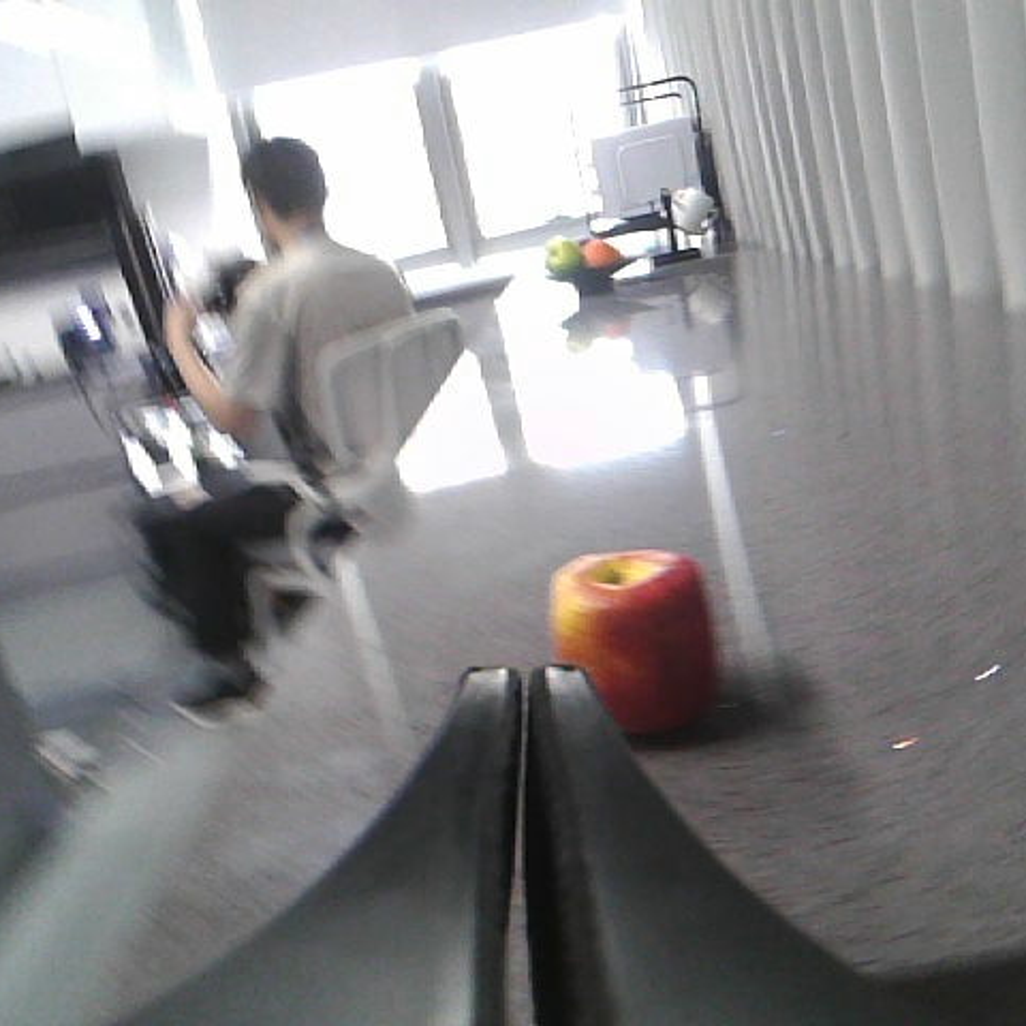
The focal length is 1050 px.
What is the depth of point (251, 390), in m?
2.29
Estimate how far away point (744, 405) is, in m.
0.95
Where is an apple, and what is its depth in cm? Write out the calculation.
Location: (629, 610)
Edges: (623, 552), (644, 731)
Apparent size = √((644 − 623)² + (731 − 552)²) = 180 px
True size ≈ 7.2 cm
Distance = focal length × true size ÷ apparent size = 1050 × 7.2 ÷ 180 = 42.0 cm
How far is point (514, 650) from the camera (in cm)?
53.5
